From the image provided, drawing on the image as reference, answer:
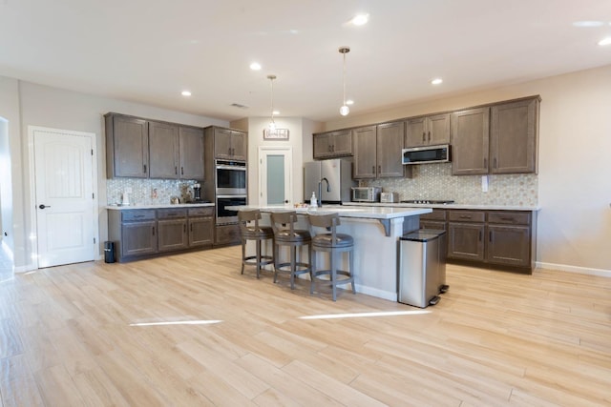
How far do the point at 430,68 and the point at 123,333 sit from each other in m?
4.57

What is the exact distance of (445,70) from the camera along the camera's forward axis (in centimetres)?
413

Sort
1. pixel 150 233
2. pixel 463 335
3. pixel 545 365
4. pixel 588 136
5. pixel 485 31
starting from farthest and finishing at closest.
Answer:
1. pixel 150 233
2. pixel 588 136
3. pixel 485 31
4. pixel 463 335
5. pixel 545 365

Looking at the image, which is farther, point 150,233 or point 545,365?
point 150,233

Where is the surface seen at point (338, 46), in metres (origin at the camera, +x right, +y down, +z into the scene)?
(0.37, -1.78, 3.44)

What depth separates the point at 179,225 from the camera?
18.4 ft

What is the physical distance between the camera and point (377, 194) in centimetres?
612

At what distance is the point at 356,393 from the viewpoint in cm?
177

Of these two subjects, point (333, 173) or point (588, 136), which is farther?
point (333, 173)

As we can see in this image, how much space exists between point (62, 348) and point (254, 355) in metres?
1.47

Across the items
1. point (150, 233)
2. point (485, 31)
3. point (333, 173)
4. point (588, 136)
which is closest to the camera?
point (485, 31)

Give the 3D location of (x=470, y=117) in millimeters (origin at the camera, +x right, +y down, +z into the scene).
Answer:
(2596, -1354, 4789)

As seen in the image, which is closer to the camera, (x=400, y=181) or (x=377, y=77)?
(x=377, y=77)

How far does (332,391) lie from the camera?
179cm

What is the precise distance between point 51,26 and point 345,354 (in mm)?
4042

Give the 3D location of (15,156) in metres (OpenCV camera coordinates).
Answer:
(-4.20, -0.68, 4.41)

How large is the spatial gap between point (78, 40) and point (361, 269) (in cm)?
398

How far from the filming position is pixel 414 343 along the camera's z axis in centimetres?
233

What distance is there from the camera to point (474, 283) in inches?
150

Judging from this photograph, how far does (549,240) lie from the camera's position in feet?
14.6

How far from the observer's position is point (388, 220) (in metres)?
3.10

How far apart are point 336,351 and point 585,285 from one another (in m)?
3.50

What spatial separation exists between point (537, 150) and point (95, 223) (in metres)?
7.04
